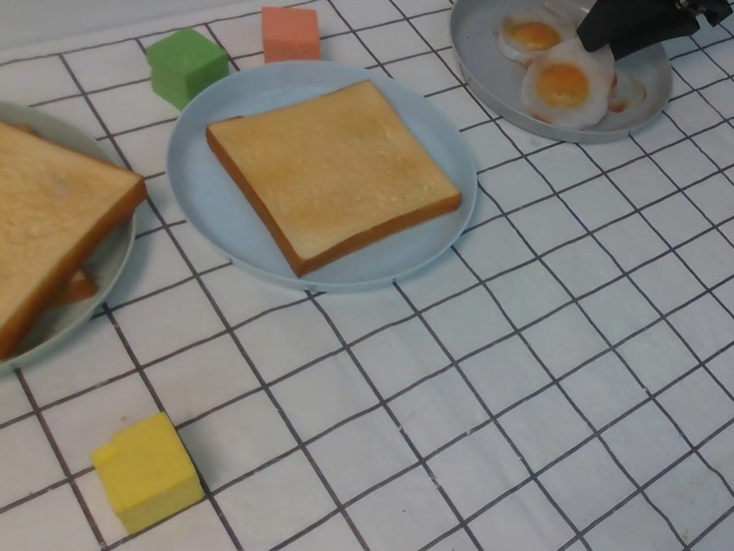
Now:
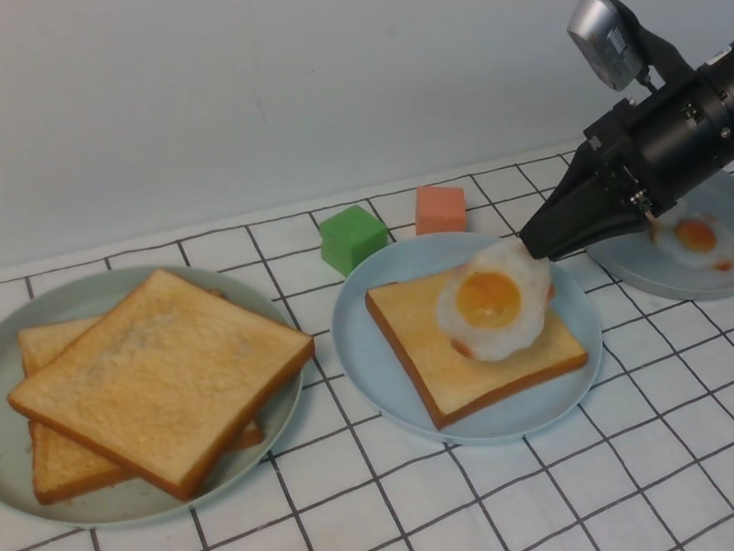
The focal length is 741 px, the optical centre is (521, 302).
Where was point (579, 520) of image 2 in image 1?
[454, 363]
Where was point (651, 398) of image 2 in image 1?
[529, 239]
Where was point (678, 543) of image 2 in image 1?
[554, 379]
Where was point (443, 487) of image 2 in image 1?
[307, 335]
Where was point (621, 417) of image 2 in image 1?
[498, 260]
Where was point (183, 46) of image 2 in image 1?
out of view
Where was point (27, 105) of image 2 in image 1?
out of view
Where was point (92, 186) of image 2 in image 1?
out of view
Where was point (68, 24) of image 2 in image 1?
out of view
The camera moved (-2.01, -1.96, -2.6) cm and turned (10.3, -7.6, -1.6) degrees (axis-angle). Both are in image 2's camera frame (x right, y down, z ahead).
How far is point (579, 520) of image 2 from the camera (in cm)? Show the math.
Same point in image 1: (454, 363)
Lens distortion: small
Corrected for the turn = (454, 363) rotated by (-10.3, 7.6, 1.6) degrees = (549, 500)
Parallax in x = 549 - 579 = -30 px
Pixels from centre = 549 - 521 = 28 px
Depth = (focal length * move right - pixels from centre * move ahead) / parallax = (741 * (-2.01) - 28 * (-2.6)) / (-30) = (-1489.41 - (-72.8)) / (-30) = -1416.61 / (-30) = 47.2 cm
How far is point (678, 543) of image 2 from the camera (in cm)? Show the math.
Same point in image 1: (554, 379)
Lens distortion: small
Corrected for the turn = (554, 379) rotated by (-10.3, 7.6, 1.6) degrees = (653, 523)
Parallax in x = 653 - 678 = -25 px
Pixels from centre = 653 - 521 = 132 px
Depth = (focal length * move right - pixels from centre * move ahead) / parallax = (741 * (-2.01) - 132 * (-2.6)) / (-25) = (-1489.41 - (-343.2)) / (-25) = -1146.21 / (-25) = 45.8 cm
